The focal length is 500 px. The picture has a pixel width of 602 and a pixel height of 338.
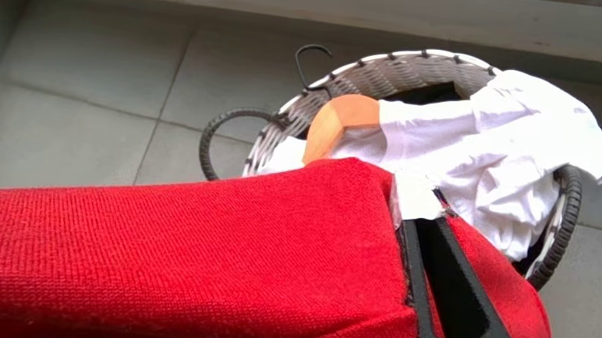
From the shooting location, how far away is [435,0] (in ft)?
2.522

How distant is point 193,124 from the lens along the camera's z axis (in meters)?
1.154

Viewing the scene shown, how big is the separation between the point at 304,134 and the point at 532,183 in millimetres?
316

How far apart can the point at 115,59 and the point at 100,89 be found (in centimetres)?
8.2

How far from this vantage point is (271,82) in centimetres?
110.2

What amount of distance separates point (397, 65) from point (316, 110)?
0.124 metres

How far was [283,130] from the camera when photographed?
26.62 inches

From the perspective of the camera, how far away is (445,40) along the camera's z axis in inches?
34.96

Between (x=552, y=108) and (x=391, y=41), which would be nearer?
(x=552, y=108)

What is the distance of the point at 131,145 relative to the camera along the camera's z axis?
1209 millimetres

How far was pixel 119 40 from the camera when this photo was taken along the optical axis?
1.319 metres

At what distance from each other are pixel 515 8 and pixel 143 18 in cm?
92.6

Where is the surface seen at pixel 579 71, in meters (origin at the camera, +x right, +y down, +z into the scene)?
(0.464, -0.164, 0.813)

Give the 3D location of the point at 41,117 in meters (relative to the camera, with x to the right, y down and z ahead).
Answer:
(-0.665, -0.132, 1.358)

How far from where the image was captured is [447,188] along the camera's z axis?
21.23 inches

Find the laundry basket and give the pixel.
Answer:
(566, 207)

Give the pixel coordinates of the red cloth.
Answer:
(337, 252)

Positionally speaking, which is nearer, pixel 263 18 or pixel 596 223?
pixel 596 223

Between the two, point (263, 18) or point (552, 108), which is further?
point (263, 18)
